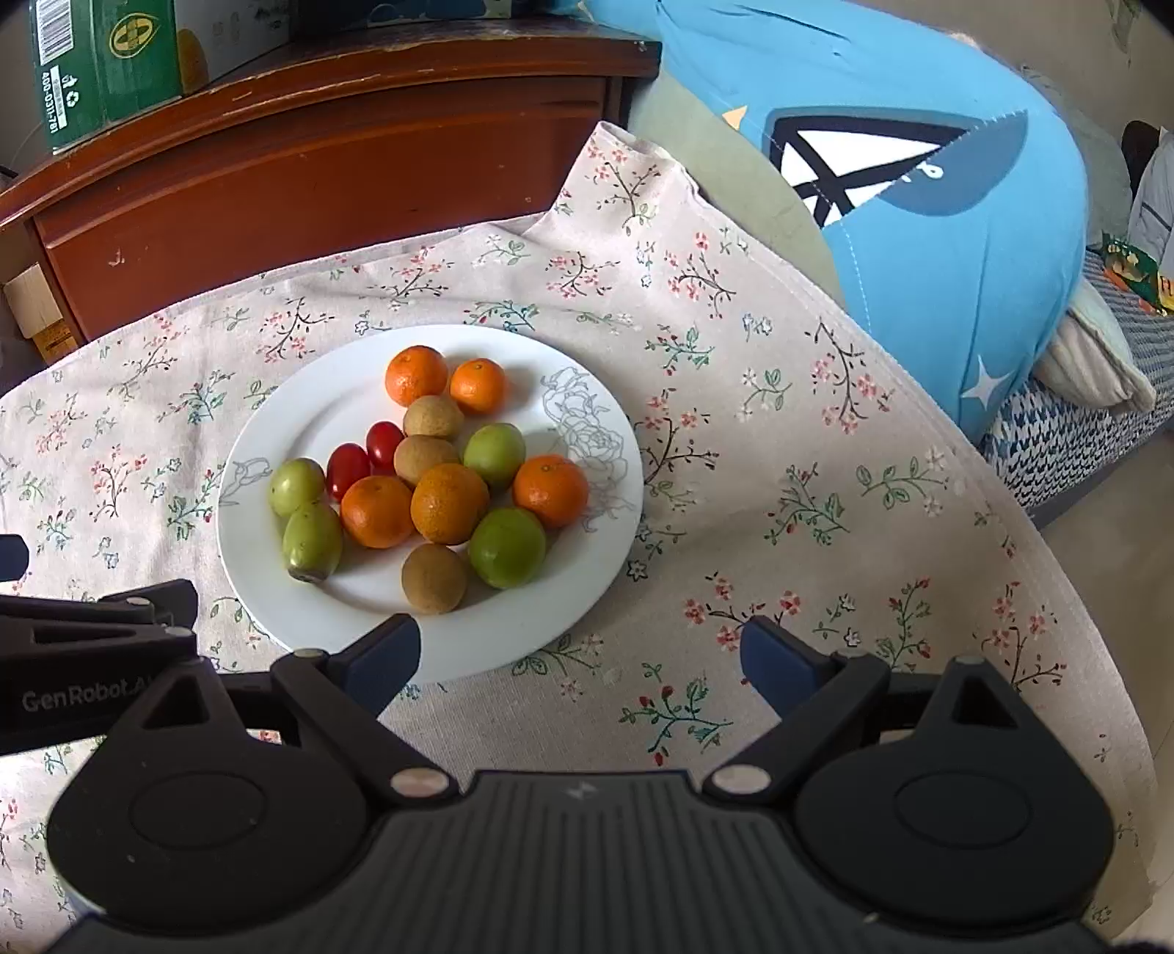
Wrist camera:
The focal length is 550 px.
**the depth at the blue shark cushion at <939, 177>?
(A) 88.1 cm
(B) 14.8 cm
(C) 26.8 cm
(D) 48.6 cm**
B

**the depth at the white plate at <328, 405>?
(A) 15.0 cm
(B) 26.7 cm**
B

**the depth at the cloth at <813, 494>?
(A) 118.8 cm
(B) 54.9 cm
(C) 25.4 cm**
C

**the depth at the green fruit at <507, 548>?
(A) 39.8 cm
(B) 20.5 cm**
B

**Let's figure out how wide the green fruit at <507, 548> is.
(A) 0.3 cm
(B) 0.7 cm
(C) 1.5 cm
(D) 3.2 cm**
D

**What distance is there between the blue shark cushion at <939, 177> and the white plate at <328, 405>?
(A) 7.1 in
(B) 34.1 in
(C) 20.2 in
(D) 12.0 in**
D

